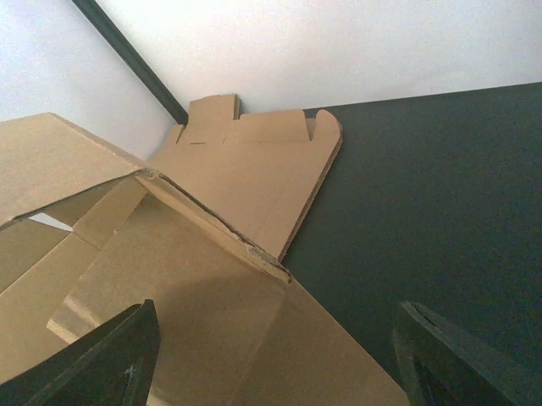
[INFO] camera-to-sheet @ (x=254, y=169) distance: 0.618 metres
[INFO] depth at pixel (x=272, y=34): 0.589 metres
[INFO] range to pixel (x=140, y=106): 0.856 metres
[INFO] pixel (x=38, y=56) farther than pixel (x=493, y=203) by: 0.315 metres
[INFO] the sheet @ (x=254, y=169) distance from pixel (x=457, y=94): 0.351 metres
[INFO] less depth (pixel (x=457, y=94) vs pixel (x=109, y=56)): Pixel (x=457, y=94)
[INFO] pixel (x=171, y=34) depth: 0.701 metres
